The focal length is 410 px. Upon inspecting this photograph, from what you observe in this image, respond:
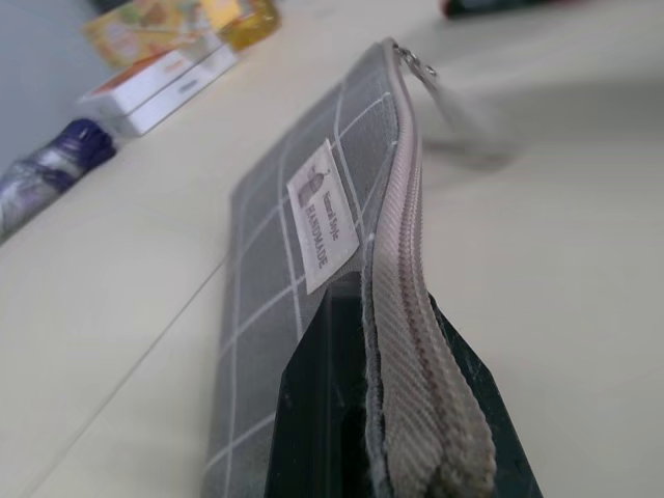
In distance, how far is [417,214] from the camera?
8.8cm

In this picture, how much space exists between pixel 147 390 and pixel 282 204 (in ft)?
0.355

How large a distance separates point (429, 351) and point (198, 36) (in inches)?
21.59

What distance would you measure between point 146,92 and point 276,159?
1.250 ft

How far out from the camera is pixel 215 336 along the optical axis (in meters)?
0.199

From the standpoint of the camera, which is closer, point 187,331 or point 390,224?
point 390,224

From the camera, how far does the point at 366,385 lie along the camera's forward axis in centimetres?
6.3

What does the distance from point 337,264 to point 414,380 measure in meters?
0.064

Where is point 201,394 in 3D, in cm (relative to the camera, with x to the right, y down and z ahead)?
(-5.5, 6.1, 17.5)

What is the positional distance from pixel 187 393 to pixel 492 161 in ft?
0.596

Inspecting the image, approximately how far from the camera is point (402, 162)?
101mm

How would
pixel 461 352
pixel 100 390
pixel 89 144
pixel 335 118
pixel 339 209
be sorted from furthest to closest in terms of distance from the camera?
1. pixel 89 144
2. pixel 100 390
3. pixel 335 118
4. pixel 339 209
5. pixel 461 352

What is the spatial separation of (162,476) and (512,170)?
19.9cm

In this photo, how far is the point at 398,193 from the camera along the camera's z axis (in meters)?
0.091

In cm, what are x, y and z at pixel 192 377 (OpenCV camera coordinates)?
(-6.3, 5.7, 18.6)

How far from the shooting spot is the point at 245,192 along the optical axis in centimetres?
26.0

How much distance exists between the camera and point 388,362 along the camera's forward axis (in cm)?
6.4

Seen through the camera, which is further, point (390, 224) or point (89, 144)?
point (89, 144)

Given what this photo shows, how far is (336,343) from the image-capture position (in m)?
0.068

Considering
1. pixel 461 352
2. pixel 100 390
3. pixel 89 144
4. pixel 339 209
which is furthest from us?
pixel 89 144

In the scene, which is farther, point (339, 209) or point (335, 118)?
point (335, 118)

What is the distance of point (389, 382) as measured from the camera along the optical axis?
62 mm

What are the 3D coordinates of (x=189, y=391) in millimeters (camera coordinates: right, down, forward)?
(-62, 62, 179)
